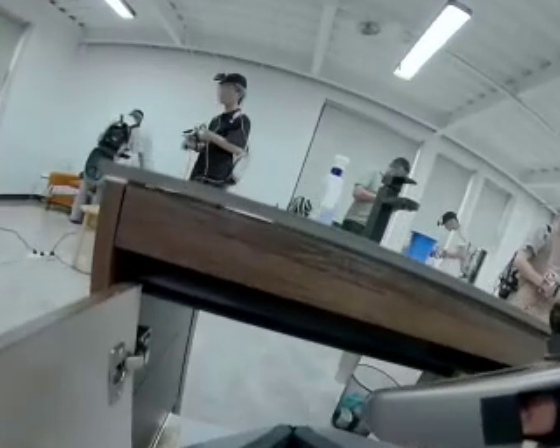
From where the picture was taken, the spot at pixel (65, 207) is about 323 cm away.
From where the picture was taken, the spot at pixel (396, 419) is about 9 cm away.
distance from the spot at pixel (326, 401) to the spot at pixel (312, 186) is roughly 316 cm
In this photo, of the spot at pixel (312, 186) and the spot at pixel (261, 275), the one closer to the camera is the spot at pixel (261, 275).
Measured in 3D, the distance from the spot at pixel (65, 207) to the spot at pixel (289, 403) is 395 cm.
